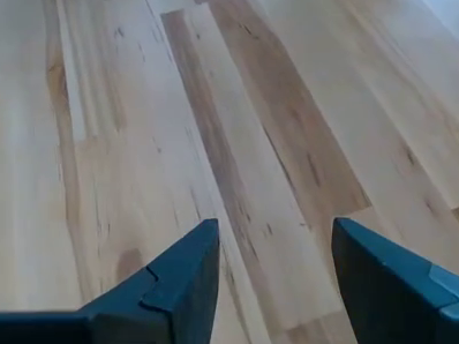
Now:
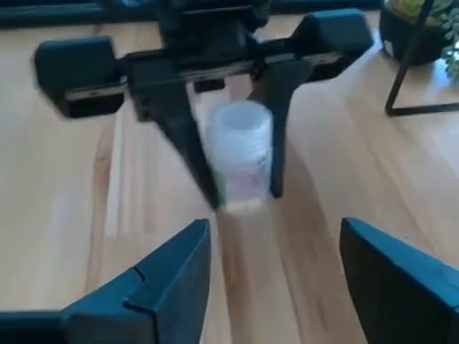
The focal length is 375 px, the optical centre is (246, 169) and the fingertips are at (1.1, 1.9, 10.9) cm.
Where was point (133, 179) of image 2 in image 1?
[91, 78]
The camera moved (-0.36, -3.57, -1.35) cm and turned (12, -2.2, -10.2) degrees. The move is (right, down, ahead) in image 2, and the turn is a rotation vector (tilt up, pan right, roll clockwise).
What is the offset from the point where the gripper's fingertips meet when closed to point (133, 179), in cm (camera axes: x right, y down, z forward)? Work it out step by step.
In image 1: (91, 78)
Lens distortion: small
Without the rotation = (91, 78) rotated by (-12, 2.2, 10.2) degrees = (123, 135)
Parallax in y = 135 − 179 = -44 px
Pixels from centre = 135 − 169 = -34 px
Depth = (focal length × move down − pixels from centre × move ahead) ÷ parallax = (375 × (-3.57) − (-34) × (-1.35)) ÷ (-44) = (-1338.75 − 45.9) ÷ (-44) = -1384.65 ÷ (-44) = 31.5 cm
Right of the camera = (x − centre x) × depth ÷ focal length = (133 − 246) × 31.5 ÷ 375 = -9.5 cm
Down from the camera = (y − centre y) × depth ÷ focal length = (179 − 169) × 31.5 ÷ 375 = 0.8 cm
From the fingertips = (right, down, depth) − fingertips = (-9.5, 0.8, 31.5) − (1.1, 1.9, 10.9) = (-10.6, -1.1, 20.6) cm
Between the fingers? no
